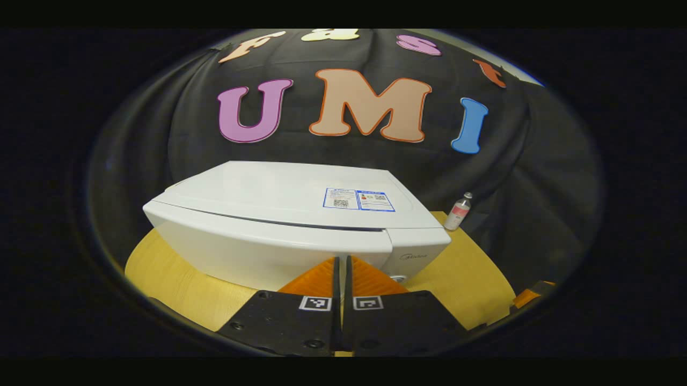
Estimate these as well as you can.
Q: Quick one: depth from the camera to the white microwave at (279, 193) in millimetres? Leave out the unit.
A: 206
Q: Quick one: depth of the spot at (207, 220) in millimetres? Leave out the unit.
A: 134
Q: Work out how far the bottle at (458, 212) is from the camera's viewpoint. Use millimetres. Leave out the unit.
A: 506
